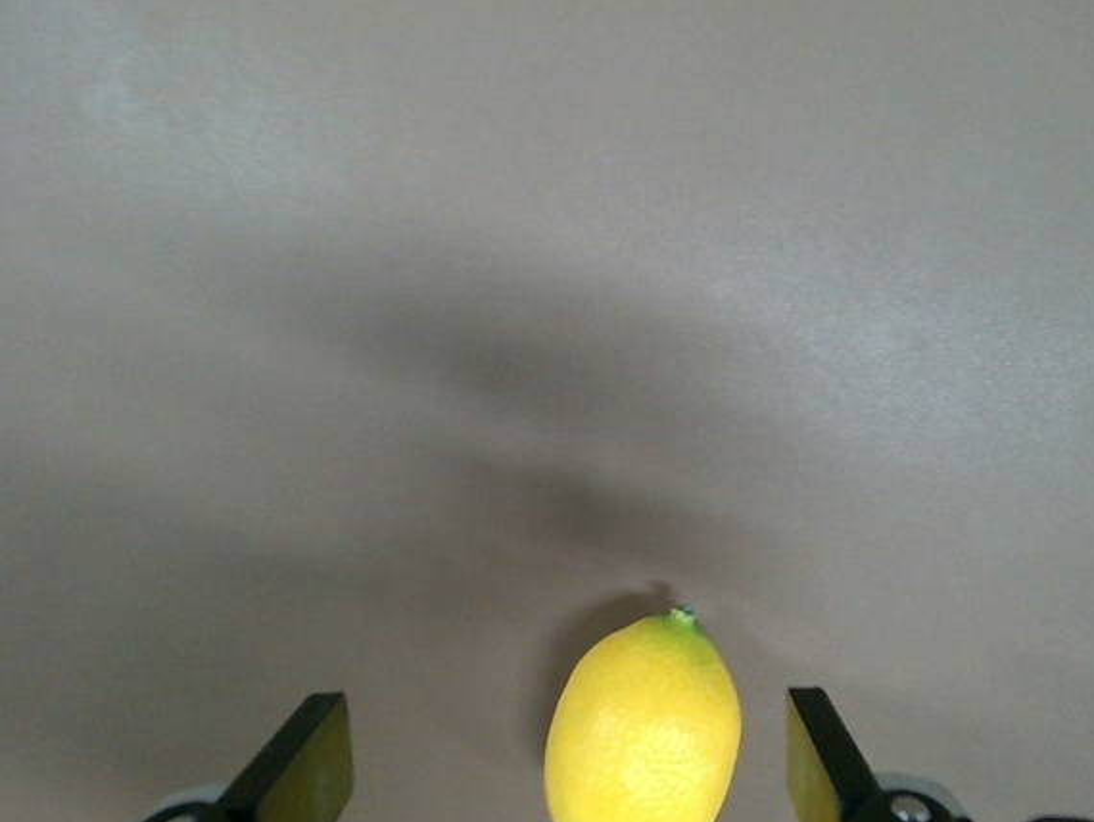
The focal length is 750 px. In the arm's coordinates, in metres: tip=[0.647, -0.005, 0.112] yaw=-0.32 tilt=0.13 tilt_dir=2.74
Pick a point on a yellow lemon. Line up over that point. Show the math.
Yellow lemon: pixel (643, 774)
Going straight down, the gripper lands at: (625, 561)
Error right in the picture ≈ 0.012 m
Error up in the picture ≈ -0.042 m
Picture right, in the arm's axes = (cos(yaw), sin(yaw)) = (cos(-0.32), sin(-0.32)) = (0.949, -0.315)
Picture up, in the arm's axes = (-sin(yaw), cos(yaw)) = (0.315, 0.949)
Move = error right × picture right + error up × picture up = 0.012 × (0.949, -0.315) + (-0.042) × (0.315, 0.949) = (-0.002, -0.044) m
Target = tip + move = (0.647, -0.005) + (-0.002, -0.044) = (0.645, -0.049) m
Length of the move = √((-0.002)² + (-0.044)²) = 0.044 m
Lined up to begin with (within 0.02 m)? 0.044 ≥ 0.02, so no
